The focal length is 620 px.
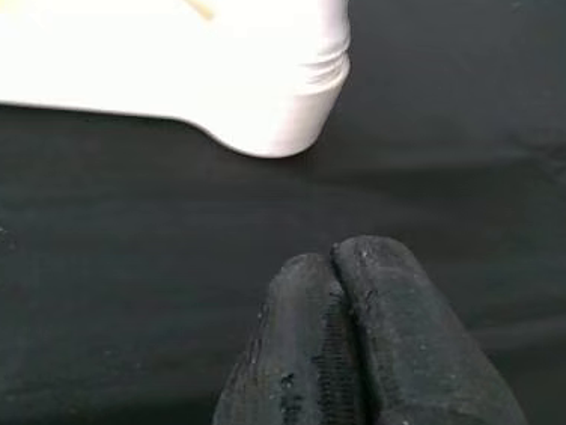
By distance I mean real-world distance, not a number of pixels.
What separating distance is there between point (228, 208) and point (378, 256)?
0.202 metres

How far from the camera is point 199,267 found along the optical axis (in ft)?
0.851

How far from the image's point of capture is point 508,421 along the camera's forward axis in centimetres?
6.1

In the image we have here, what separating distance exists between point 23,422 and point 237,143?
0.159 meters

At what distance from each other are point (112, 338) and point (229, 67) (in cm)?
13.2

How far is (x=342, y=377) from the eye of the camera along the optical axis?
66 millimetres

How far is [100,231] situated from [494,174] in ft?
0.738

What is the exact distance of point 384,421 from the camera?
6.1 centimetres

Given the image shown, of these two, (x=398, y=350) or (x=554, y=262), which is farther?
(x=554, y=262)

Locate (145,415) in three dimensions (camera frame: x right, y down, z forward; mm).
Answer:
(-49, 72, 219)

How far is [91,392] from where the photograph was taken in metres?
0.216

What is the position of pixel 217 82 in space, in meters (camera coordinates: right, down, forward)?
(-0.031, -0.063, 0.292)

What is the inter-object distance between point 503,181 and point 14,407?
0.907 feet

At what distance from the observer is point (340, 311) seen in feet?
0.249

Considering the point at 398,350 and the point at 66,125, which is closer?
the point at 398,350

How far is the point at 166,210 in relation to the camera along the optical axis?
10.81 inches

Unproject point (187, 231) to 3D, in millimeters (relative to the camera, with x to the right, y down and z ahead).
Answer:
(-42, 8, 270)

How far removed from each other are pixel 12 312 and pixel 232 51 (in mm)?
143

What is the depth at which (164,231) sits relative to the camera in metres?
0.267

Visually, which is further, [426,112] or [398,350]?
[426,112]

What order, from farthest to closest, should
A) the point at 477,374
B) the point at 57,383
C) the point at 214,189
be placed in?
the point at 214,189 > the point at 57,383 > the point at 477,374

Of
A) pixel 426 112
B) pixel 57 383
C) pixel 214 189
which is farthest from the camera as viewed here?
pixel 426 112

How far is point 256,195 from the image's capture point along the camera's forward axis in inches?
11.54
